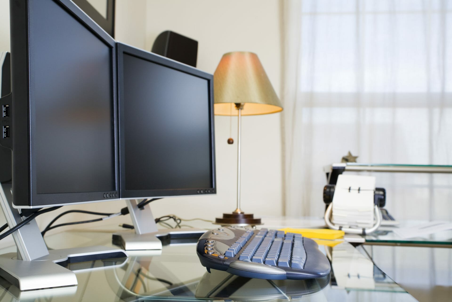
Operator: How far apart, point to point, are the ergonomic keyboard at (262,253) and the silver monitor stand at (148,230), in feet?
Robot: 1.6 feet
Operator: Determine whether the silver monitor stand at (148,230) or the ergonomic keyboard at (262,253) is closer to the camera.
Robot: The ergonomic keyboard
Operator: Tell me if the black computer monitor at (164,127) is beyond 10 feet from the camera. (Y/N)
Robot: N
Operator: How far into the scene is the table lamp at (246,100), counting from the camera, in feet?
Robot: 6.0 feet
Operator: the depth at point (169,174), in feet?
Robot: 4.4 feet
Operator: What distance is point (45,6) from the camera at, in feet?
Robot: 3.3 feet
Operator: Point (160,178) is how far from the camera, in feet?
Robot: 4.4 feet
